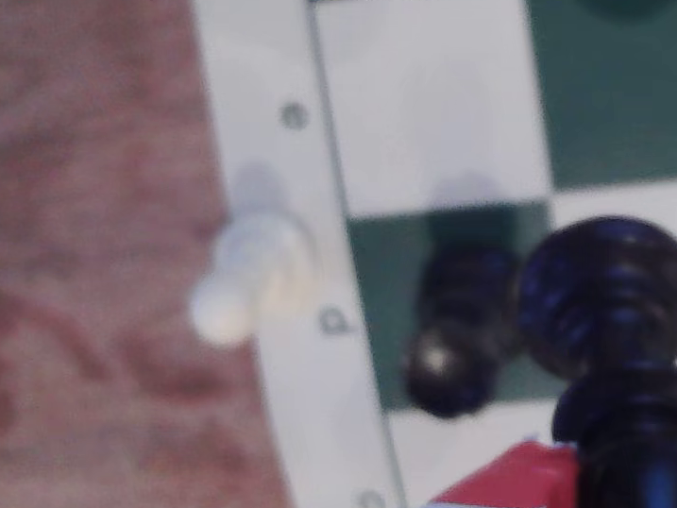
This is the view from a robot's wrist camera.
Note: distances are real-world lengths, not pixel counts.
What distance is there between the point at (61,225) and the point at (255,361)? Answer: About 4.8 centimeters
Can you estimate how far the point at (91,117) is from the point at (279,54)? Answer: About 4.1 centimeters
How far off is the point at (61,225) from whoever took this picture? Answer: About 22.5 centimeters
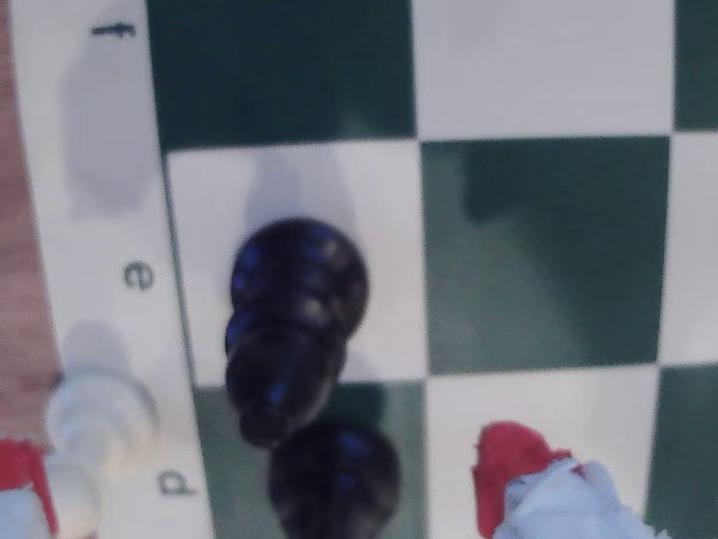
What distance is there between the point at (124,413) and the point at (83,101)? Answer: About 5.0 centimeters
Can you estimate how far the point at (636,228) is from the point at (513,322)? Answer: About 2.4 centimeters
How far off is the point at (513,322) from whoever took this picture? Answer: About 14.8 centimeters
